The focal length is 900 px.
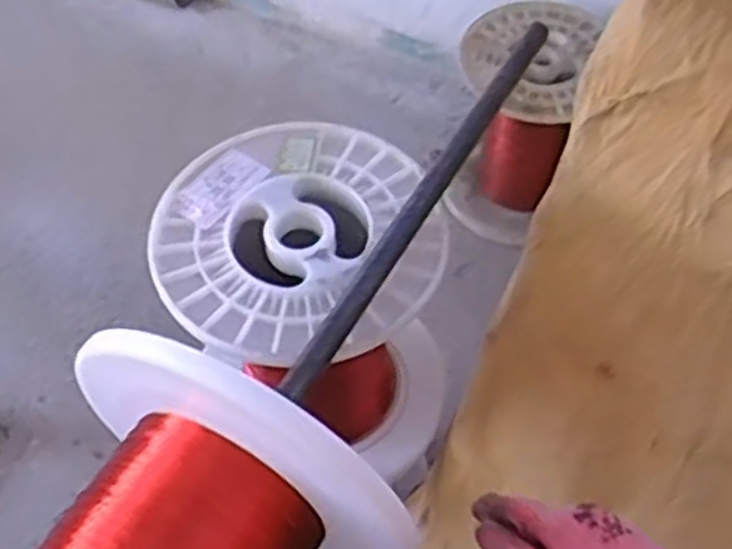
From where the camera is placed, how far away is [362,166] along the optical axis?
0.65 meters

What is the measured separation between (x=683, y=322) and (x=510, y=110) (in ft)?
1.42

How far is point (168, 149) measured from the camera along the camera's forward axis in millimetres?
1244

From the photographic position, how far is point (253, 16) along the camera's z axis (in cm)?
141.1

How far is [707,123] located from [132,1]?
1028 millimetres

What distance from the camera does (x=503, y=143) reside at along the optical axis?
41.92 inches

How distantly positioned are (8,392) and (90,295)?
15.0 centimetres

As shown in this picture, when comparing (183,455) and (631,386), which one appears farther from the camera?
(631,386)

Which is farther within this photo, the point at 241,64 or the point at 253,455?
the point at 241,64

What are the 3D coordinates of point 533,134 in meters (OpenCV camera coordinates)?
(0.189, -0.157, 1.014)

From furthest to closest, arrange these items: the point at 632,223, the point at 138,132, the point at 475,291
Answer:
1. the point at 138,132
2. the point at 475,291
3. the point at 632,223

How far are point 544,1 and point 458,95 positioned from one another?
223 millimetres

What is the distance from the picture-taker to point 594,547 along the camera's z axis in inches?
19.92

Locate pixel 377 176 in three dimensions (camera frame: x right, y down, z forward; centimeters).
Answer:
(0.9, -7.0, 64.7)

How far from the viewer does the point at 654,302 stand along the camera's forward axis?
2.110 feet

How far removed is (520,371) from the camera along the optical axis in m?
0.71

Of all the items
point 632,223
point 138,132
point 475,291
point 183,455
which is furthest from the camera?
point 138,132

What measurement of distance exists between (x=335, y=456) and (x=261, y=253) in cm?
23.1

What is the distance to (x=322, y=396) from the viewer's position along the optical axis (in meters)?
0.76

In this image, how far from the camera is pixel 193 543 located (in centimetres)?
43.4

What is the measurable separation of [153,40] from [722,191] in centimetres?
98.0

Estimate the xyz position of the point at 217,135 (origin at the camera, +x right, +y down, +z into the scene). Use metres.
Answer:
(-0.205, -0.191, 1.255)

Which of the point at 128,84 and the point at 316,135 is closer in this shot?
the point at 316,135
